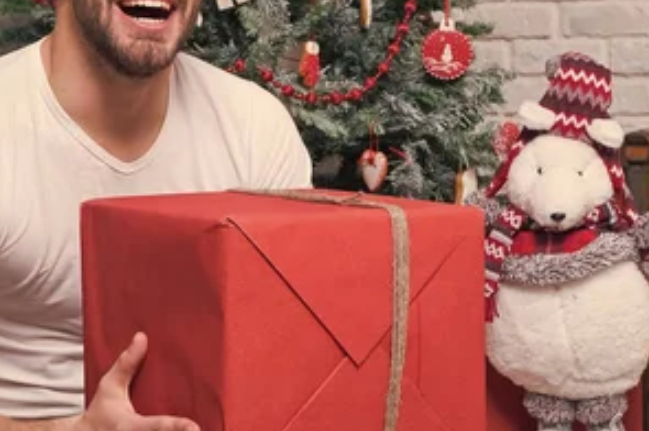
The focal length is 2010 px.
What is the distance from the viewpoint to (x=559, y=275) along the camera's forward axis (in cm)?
323

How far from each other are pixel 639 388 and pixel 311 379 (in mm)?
1607

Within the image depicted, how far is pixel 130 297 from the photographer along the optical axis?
198 cm

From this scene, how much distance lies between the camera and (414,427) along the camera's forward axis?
1.98 metres

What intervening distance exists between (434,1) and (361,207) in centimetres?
204

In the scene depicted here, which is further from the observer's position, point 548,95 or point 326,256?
point 548,95

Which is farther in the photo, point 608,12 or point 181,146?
point 608,12

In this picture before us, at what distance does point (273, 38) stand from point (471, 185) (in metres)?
0.52

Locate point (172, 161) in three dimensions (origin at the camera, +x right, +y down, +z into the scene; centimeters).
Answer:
(-18, -6, 238)

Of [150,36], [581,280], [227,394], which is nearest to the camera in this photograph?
[227,394]

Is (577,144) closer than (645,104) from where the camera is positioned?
Yes

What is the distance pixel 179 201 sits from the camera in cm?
202

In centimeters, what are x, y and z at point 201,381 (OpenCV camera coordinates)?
(-11, 15, 187)

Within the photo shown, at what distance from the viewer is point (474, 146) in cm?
394

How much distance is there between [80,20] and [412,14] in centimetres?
175

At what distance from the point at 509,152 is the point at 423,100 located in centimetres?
55

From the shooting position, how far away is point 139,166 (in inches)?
92.2

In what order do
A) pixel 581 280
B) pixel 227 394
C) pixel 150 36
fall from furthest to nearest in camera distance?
pixel 581 280 > pixel 150 36 > pixel 227 394

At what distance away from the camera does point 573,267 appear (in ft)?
10.6

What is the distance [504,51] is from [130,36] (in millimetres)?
2363

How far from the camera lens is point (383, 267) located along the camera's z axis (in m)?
1.93

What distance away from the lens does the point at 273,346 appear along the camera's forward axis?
187 centimetres

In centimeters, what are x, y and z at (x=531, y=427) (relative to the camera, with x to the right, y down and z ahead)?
(34, 35, 338)
